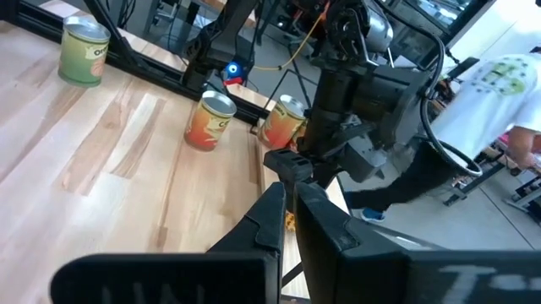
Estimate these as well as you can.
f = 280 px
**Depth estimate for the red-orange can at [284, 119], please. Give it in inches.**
about 21.3 inches

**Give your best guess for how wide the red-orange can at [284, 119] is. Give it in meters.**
about 0.063 meters

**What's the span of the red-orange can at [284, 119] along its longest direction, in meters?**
about 0.113 meters

